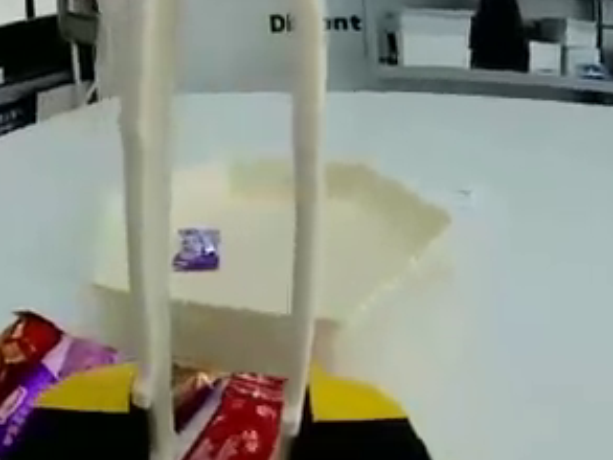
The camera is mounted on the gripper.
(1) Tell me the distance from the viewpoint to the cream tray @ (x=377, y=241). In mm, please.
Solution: 280 millimeters
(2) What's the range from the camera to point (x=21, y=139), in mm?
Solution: 600 millimeters
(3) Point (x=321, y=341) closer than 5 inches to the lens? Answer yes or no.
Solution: No
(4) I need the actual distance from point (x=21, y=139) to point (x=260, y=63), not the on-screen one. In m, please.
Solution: 1.990 meters
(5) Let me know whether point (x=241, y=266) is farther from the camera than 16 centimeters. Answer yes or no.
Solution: Yes
